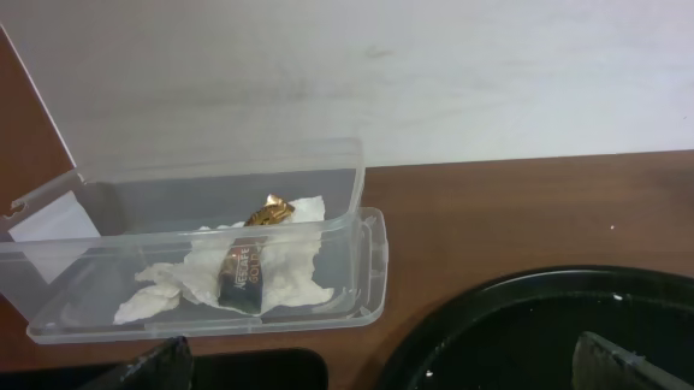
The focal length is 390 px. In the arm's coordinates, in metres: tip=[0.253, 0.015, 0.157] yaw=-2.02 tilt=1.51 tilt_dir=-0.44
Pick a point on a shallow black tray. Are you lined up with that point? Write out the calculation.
Shallow black tray: at (253, 385)
Going straight down, the gripper lands: below the image
Offset right in the image ≈ -0.104 m
Offset up in the image ≈ 0.109 m
Image right, in the arm's axes = (cos(yaw), sin(yaw)) = (cos(-2.02), sin(-2.02)) = (-0.434, -0.901)
Image up, in the arm's axes = (-sin(yaw), cos(yaw)) = (0.901, -0.434)
Move = offset right × image right + offset up × image up = -0.104 × (-0.434, -0.901) + 0.109 × (0.901, -0.434) = (0.143, 0.046) m
Target = tip + move = (0.253, 0.015) + (0.143, 0.046) = (0.396, 0.061) m
Distance to move = √(0.143² + 0.046²) = 0.150 m
Lined up (within 0.02 m)? 0.150 ≥ 0.02, so no
